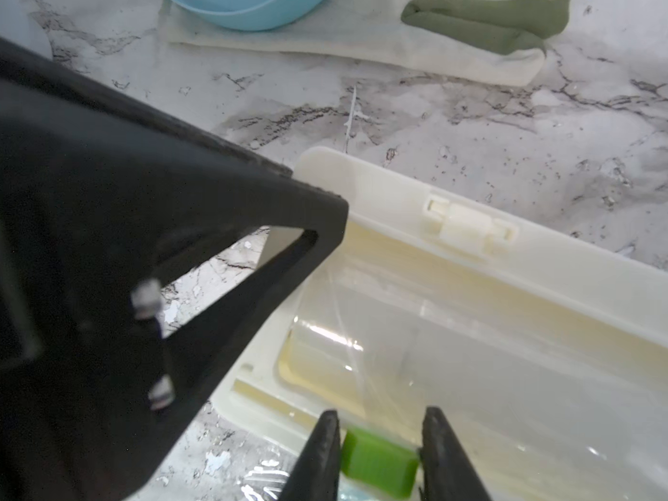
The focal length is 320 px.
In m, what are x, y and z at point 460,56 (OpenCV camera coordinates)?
(0.071, -0.101, 0.172)

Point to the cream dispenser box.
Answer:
[608, 281]

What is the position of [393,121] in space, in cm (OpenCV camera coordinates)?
(3.6, -7.1, 18.6)

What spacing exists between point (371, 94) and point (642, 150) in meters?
0.151

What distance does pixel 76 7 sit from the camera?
0.252 meters

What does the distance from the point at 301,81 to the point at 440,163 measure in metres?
0.099

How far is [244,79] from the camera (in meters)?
0.213

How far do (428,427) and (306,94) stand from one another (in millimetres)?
182

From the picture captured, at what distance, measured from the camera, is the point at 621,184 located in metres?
0.153

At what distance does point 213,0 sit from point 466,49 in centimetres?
16.1

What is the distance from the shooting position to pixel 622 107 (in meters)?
0.156

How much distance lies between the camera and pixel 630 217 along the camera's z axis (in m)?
0.150

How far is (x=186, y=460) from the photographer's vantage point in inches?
7.65

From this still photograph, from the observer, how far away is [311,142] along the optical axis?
19.7cm

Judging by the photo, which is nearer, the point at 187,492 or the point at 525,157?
the point at 525,157

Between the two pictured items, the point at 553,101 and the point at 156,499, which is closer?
the point at 553,101

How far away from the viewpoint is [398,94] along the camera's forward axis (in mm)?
187

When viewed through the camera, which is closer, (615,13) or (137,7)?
(615,13)
